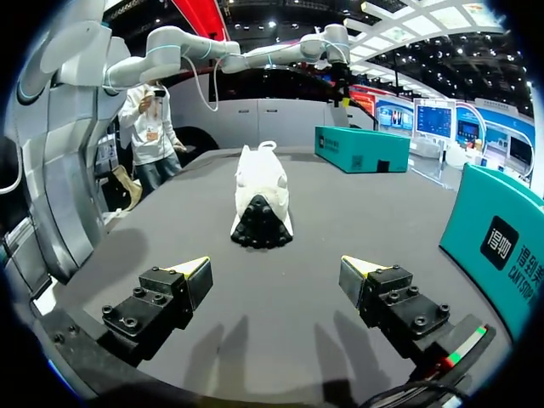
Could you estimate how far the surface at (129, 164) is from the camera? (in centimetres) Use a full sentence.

The surface at (129, 164) appears at a camera distance of 203.9 cm.

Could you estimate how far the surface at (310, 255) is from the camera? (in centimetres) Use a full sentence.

The surface at (310, 255) appears at a camera distance of 22.8 cm.

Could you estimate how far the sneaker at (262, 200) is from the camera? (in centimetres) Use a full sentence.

The sneaker at (262, 200) appears at a camera distance of 21.2 cm.

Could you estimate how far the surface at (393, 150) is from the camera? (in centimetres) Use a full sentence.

The surface at (393, 150) appears at a camera distance of 54.3 cm.

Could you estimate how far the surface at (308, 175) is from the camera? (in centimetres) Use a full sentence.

The surface at (308, 175) appears at a camera distance of 54.7 cm.

